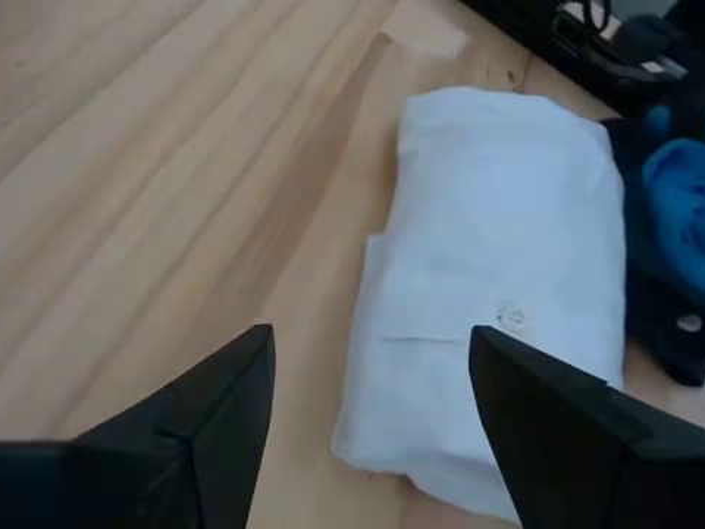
Query: To spot the blue garment seen at column 704, row 218 near the beginning of an edge-to-edge sweep of the photo, should the sweep begin at the right or left edge?
Result: right
Query: In a per-half count of items, which half's total, right or left, does the white garment seen at column 498, row 254 add to?
Result: right
